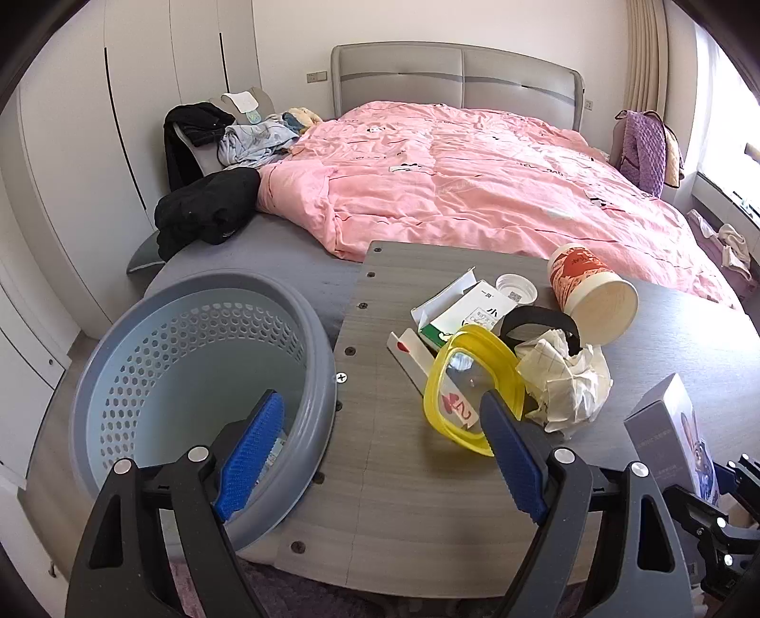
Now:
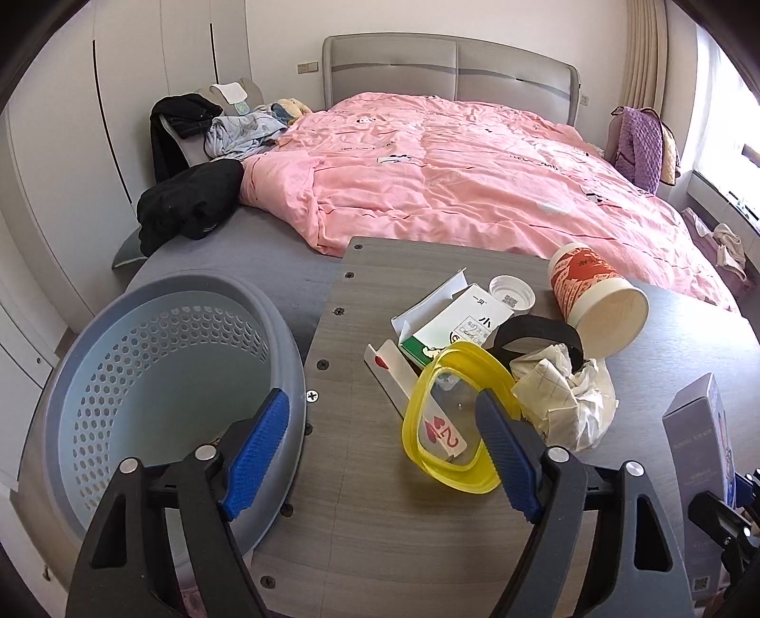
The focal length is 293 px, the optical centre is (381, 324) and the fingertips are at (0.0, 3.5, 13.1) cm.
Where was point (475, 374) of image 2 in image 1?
[484, 355]
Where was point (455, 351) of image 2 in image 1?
[466, 333]
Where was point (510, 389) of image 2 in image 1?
[515, 367]
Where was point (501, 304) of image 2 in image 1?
[507, 298]
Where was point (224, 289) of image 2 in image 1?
[256, 285]
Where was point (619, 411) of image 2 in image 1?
[614, 391]
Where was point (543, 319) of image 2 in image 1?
[542, 309]
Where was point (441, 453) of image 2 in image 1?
[457, 422]
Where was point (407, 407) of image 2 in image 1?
[426, 384]
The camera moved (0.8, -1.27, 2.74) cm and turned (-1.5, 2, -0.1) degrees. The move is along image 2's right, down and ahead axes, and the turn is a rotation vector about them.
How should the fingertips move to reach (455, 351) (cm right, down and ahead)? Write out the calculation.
In image 1: (466, 333)
Lens distortion: small
With the camera's turn undone = (466, 333) rotated by (1.5, -2, 0.1) degrees = (455, 325)
Shift in y = 325 - 351 = -26 px
Pixels from centre = 325 - 324 = 1 px
Depth = (focal length * move down - pixels from centre * move ahead) / shift = (293 * (-1.27) - 1 * 2.74) / (-26) = (-372.11 - 2.74) / (-26) = -374.85 / (-26) = 14.4 cm
Right of the camera = (x - centre x) * depth / focal length = (455 - 381) * 14.4 / 293 = 3.6 cm
Down from the camera = (y - centre y) * depth / focal length = (351 - 324) * 14.4 / 293 = 1.3 cm
Offset = (right, down, depth) - fingertips = (3.6, 1.3, 14.4) - (0.0, 3.5, 13.1) = (3.6, -2.2, 1.3) cm
Between the fingers? no
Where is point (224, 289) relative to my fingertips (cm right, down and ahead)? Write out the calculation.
In image 1: (256, 285)
Lens distortion: too large to triangulate
Estimated depth ≈ 21.7 cm
Right of the camera ≈ -13.0 cm
Down from the camera ≈ -2.9 cm
Offset = (right, down, depth) - fingertips = (-13.0, -2.9, 21.7) - (0.0, 3.5, 13.1) = (-13.0, -6.4, 8.6) cm
Between the fingers? no
